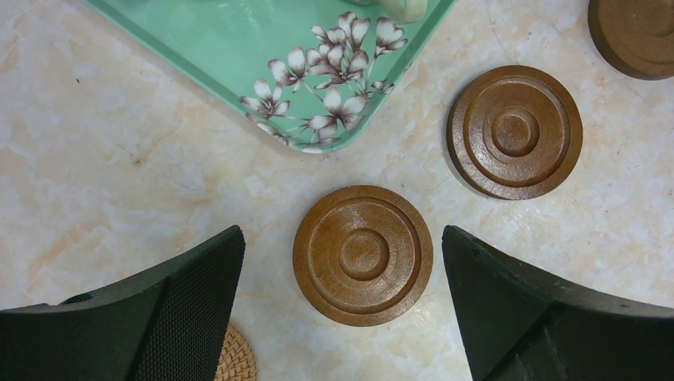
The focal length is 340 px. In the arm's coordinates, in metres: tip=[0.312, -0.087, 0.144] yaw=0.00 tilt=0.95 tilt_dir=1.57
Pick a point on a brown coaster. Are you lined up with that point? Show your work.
Brown coaster: at (363, 245)
Spot straight below the gripper: (341, 227)
Offset right in the picture: about 0.017 m
Offset up in the picture: about -0.015 m
Picture right, in the arm's axes = (cos(yaw), sin(yaw)) = (cos(0.00), sin(0.00)) = (1.000, 0.000)
Picture up, in the arm's axes = (-sin(yaw), cos(yaw)) = (0.000, 1.000)
Move = offset right * picture right + offset up * picture up = 0.017 * (1.000, 0.000) + (-0.015) * (0.000, 1.000) = (0.017, -0.015) m
New position = tip + move = (0.312, -0.087) + (0.017, -0.015) = (0.329, -0.102) m
Distance to move = sqrt(0.017^2 + (-0.015)^2) = 0.023 m
Lined up (within 0.02 m)? 0.023 >= 0.02, so no
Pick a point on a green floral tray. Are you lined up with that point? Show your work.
Green floral tray: at (303, 59)
Spot straight below the gripper: (341, 227)
Offset right in the picture: about -0.031 m
Offset up in the picture: about 0.133 m
Picture right, in the arm's axes = (cos(yaw), sin(yaw)) = (cos(0.00), sin(0.00)) = (1.000, 0.000)
Picture up, in the arm's axes = (-sin(yaw), cos(yaw)) = (0.000, 1.000)
Move = offset right * picture right + offset up * picture up = -0.031 * (1.000, 0.000) + 0.133 * (0.000, 1.000) = (-0.031, 0.133) m
New position = tip + move = (0.312, -0.087) + (-0.031, 0.133) = (0.281, 0.046) m
Distance to move = sqrt((-0.031)^2 + 0.133^2) = 0.137 m
Lined up (within 0.02 m)? 0.137 >= 0.02, so no
